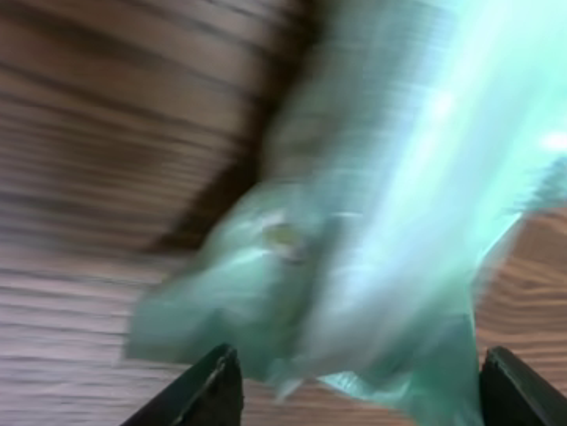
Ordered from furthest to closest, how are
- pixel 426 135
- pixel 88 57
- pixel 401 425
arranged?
pixel 401 425
pixel 88 57
pixel 426 135

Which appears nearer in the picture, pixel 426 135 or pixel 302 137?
pixel 426 135

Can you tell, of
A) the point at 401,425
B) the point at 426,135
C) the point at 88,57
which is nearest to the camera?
the point at 426,135

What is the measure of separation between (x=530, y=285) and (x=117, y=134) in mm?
130

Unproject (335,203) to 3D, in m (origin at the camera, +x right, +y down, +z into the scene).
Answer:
(0.009, -0.002, 0.088)

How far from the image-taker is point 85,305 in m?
0.119

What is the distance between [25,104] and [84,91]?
0.034 ft

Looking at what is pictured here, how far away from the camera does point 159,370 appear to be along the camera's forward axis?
0.423 feet

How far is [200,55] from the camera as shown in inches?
4.21

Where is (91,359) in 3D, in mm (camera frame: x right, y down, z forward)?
(-42, 33, 123)

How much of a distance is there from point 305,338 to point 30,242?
6.0 centimetres

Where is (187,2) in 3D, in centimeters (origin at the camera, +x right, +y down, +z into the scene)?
(-1.9, -4.2, 10.3)

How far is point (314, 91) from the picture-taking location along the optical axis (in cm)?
10.4

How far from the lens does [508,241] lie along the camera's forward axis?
14.8cm

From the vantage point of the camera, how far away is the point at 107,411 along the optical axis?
0.129 meters

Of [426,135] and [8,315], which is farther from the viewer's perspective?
[8,315]

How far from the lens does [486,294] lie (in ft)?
0.501

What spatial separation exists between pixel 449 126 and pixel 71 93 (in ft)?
0.236

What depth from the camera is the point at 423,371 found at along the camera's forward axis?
0.327 feet

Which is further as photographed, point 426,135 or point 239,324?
point 239,324

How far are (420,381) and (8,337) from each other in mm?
86

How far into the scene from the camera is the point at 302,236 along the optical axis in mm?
96

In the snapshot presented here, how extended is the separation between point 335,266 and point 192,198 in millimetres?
43
